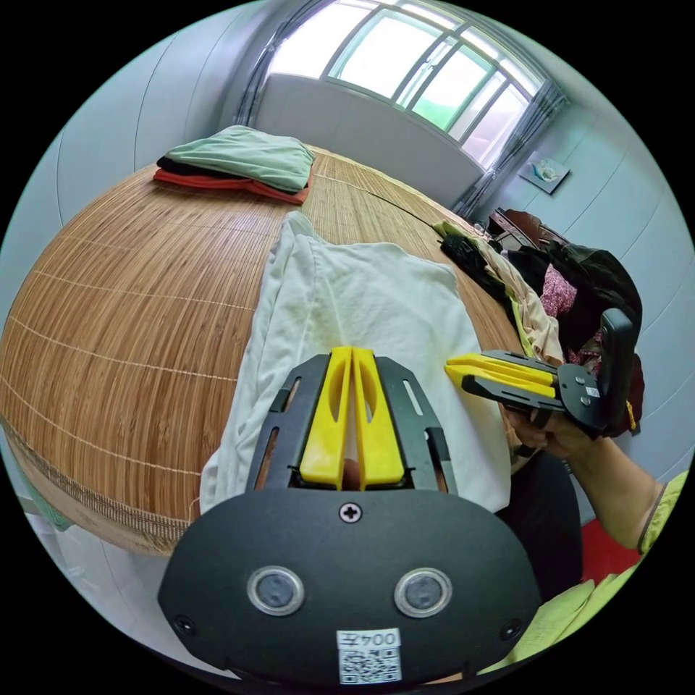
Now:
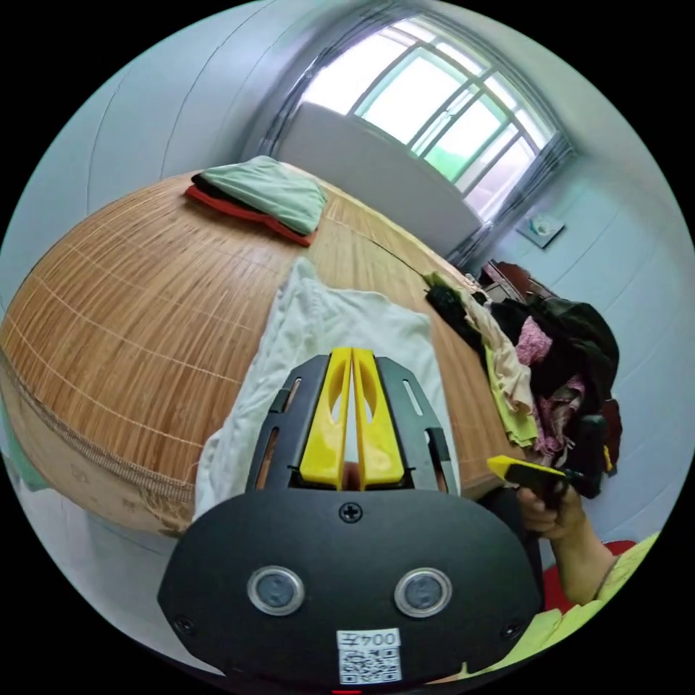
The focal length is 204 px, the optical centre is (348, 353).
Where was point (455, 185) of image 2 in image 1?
[449, 134]
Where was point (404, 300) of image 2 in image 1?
[419, 251]
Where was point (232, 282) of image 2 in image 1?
[213, 256]
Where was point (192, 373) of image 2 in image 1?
[172, 379]
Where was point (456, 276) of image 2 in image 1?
[465, 226]
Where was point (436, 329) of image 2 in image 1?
[459, 281]
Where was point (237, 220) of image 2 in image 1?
[215, 192]
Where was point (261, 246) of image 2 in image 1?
[245, 212]
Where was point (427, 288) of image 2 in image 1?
[440, 239]
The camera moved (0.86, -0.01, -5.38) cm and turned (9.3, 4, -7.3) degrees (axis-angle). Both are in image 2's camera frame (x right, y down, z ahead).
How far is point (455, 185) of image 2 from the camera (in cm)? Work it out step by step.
Match in image 1: (449, 134)
Lens distortion: too large to triangulate
Estimated depth: about 150.5 cm
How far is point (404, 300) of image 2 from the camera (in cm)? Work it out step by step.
Match in image 1: (419, 251)
Lens distortion: too large to triangulate
Estimated depth: about 50.3 cm
